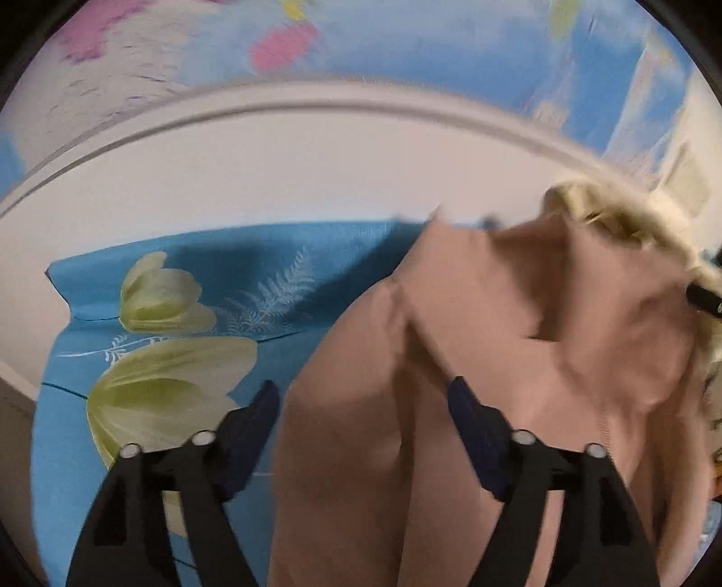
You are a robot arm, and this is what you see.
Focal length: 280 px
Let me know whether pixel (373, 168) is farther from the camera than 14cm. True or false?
True

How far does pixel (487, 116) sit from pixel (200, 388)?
Around 28.1cm

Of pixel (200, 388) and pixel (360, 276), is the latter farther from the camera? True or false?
True

